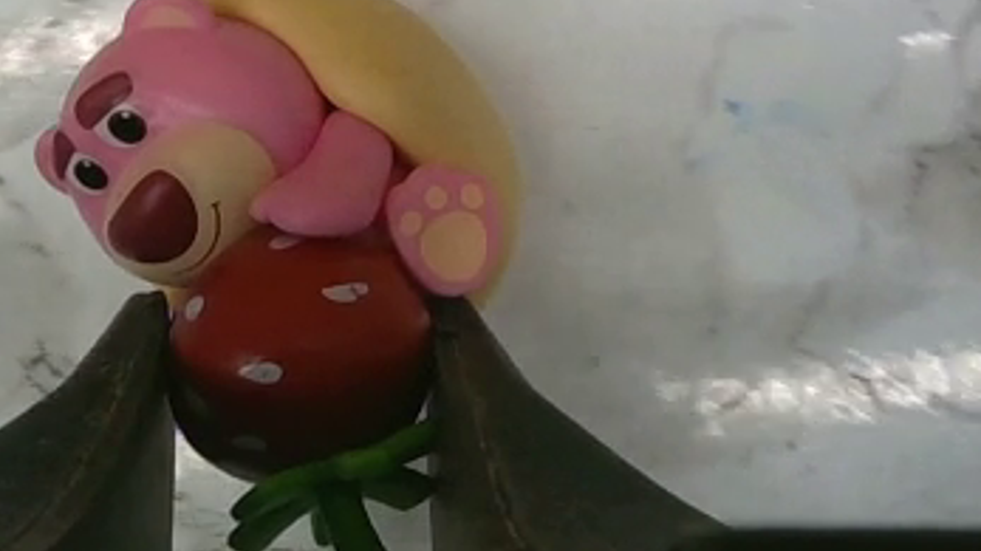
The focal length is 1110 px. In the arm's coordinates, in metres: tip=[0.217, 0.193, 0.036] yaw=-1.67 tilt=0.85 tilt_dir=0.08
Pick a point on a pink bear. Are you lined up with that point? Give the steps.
Pink bear: pixel (196, 134)
Going straight down, the gripper lands at: (312, 327)
Offset right in the picture ≈ -0.008 m
Offset up in the picture ≈ 0.026 m
Picture right, in the arm's axes = (cos(yaw), sin(yaw)) = (cos(-1.67), sin(-1.67)) = (-0.099, -0.995)
Picture up, in the arm's axes = (-sin(yaw), cos(yaw)) = (0.995, -0.099)
Move = offset right × picture right + offset up × picture up = -0.008 × (-0.099, -0.995) + 0.026 × (0.995, -0.099) = (0.027, 0.005) m
Target = tip + move = (0.217, 0.193) + (0.027, 0.005) = (0.244, 0.198) m
Length of the move = √(0.027² + 0.005²) = 0.027 m
Lined up (within 0.02 m)? 0.027 ≥ 0.02, so no
